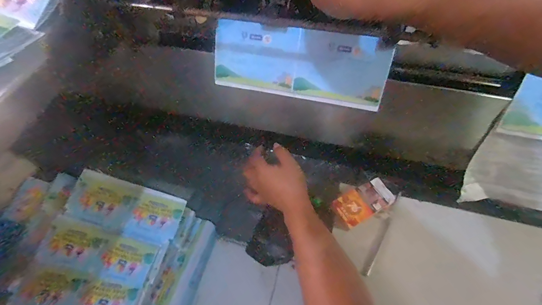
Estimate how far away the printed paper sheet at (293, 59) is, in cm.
46.0
